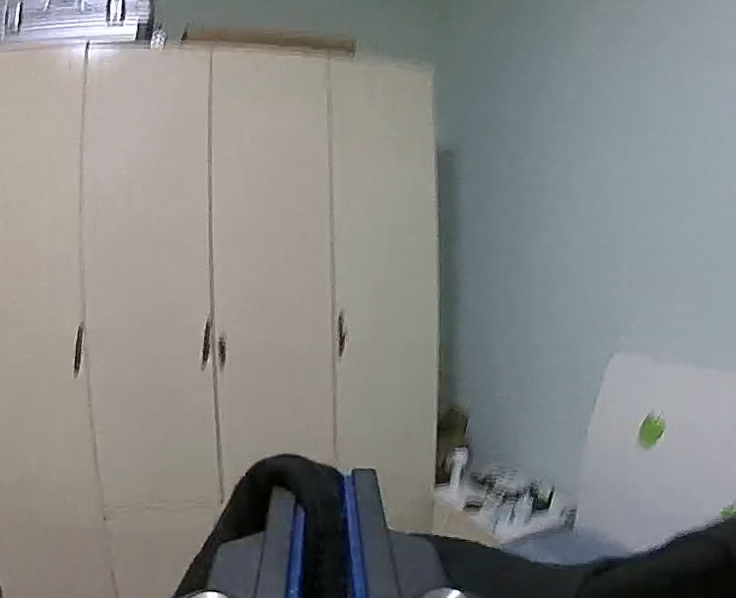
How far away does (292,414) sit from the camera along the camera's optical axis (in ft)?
6.355

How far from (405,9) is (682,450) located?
88.41 inches

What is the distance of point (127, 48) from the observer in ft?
5.432

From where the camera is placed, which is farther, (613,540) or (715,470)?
(613,540)

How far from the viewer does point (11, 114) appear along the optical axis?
4.971 feet

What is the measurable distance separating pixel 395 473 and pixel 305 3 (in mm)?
1988

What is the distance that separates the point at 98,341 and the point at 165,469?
1.471 feet

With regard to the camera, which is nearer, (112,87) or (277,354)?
(112,87)

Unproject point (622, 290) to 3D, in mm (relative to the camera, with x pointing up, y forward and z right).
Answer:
(34, 1773, 785)

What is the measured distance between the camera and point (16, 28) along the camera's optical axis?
1.545 metres

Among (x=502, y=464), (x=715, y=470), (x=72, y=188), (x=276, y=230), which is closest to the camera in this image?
(x=715, y=470)

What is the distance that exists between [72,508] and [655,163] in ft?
6.699

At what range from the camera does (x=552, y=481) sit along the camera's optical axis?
201.7cm

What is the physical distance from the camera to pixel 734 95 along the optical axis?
52.93 inches

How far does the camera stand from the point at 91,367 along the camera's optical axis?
1.655 meters

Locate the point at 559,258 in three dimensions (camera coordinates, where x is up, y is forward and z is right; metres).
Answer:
(0.144, 2.062, 0.668)

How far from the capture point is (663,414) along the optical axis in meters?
1.546

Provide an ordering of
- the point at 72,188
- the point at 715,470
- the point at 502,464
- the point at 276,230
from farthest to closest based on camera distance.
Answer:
the point at 502,464
the point at 276,230
the point at 72,188
the point at 715,470

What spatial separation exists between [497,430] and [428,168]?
3.495ft

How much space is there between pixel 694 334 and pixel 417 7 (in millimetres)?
2010

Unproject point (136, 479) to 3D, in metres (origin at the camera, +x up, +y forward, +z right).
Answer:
(-0.551, 1.722, -0.706)

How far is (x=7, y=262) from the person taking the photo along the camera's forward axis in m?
1.535

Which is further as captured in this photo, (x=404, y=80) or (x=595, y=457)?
(x=404, y=80)
